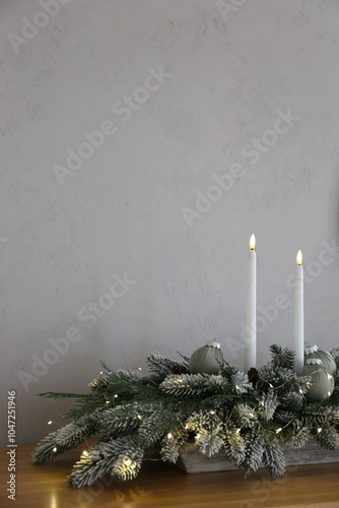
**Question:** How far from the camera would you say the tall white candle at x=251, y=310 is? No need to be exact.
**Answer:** 178 cm

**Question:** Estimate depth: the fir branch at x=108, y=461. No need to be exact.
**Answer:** 157 cm

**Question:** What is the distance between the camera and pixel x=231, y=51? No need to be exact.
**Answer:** 206 cm

